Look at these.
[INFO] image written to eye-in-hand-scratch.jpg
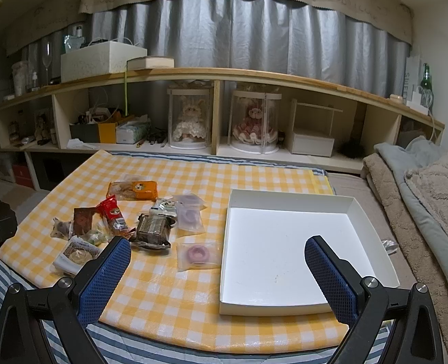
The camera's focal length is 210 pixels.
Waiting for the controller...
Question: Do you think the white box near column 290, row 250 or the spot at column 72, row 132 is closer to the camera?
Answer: white box near column 290, row 250

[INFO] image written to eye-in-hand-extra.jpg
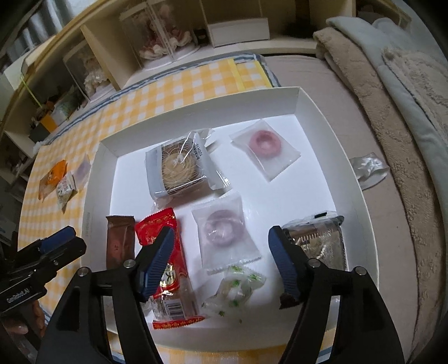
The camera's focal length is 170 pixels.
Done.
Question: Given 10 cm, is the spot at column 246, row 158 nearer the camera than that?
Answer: nope

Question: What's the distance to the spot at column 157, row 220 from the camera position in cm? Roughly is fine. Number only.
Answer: 17

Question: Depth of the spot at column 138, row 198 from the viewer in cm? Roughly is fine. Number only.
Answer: 21

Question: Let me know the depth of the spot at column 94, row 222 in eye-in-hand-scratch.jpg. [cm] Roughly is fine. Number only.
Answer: 39

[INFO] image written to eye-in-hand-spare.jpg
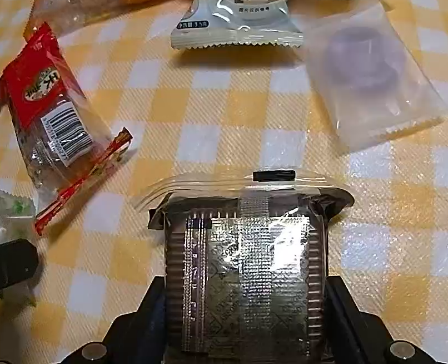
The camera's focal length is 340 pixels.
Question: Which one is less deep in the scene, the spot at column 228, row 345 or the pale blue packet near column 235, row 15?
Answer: spot at column 228, row 345

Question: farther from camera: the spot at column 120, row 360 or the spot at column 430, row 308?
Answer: spot at column 430, row 308

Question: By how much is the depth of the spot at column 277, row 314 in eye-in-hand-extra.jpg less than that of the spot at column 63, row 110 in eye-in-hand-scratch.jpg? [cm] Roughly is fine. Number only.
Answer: 54

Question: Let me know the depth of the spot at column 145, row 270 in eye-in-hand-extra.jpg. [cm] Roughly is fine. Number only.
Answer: 7

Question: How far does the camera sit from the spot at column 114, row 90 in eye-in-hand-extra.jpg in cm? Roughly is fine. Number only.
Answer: 38

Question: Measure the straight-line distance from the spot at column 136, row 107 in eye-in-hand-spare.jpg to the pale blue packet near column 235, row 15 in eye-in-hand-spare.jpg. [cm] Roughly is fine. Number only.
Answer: 7

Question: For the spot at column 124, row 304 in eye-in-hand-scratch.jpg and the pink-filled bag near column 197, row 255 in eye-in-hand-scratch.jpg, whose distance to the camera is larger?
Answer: pink-filled bag near column 197, row 255 in eye-in-hand-scratch.jpg

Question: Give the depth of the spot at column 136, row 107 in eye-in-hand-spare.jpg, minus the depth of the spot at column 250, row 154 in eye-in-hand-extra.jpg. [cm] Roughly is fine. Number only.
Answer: -4

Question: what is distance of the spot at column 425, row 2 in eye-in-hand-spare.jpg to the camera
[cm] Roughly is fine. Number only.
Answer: 16

